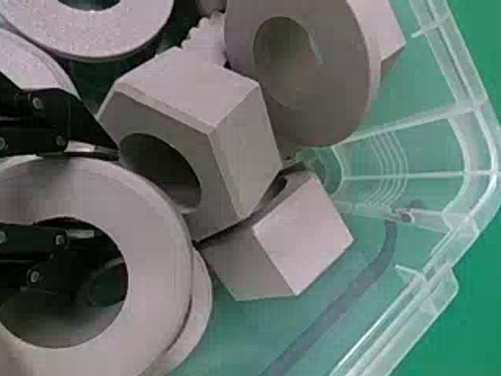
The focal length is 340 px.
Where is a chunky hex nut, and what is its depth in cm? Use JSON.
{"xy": [183, 115], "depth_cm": 14.1}
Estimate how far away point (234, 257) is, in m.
0.20
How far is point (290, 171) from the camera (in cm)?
23.9
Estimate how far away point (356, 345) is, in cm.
14.6
